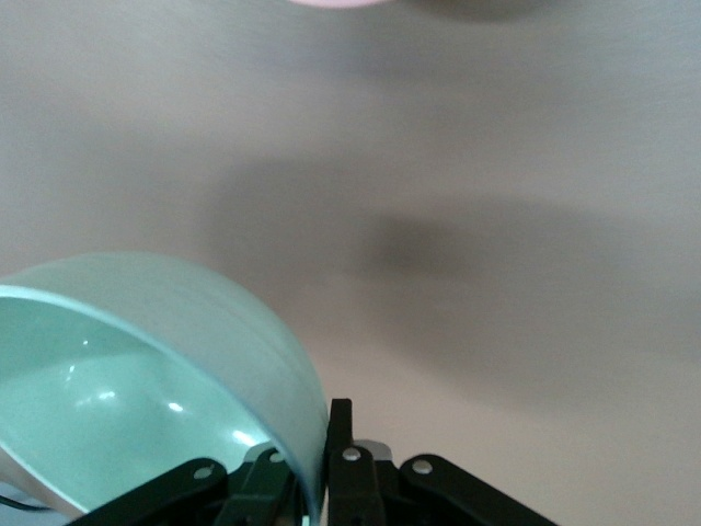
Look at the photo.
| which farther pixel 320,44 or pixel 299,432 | pixel 320,44 |
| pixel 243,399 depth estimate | 9.6 cm |
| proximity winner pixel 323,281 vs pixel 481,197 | pixel 481,197 |
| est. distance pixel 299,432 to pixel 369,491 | 2.5 cm |
